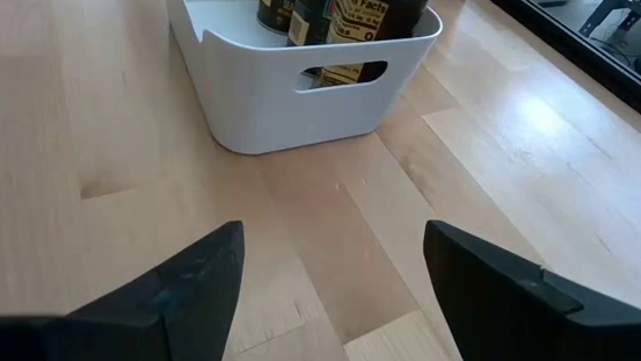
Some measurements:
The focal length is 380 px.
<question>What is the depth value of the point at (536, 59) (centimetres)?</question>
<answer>39.5 centimetres.</answer>
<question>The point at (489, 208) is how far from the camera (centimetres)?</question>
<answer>25.0 centimetres.</answer>
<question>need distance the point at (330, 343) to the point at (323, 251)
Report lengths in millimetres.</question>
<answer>47 millimetres.</answer>
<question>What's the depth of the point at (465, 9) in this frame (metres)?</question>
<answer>0.437 metres.</answer>
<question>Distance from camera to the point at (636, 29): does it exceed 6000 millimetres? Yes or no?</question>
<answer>No.</answer>
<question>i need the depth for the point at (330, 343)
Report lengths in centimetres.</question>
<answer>17.5 centimetres.</answer>
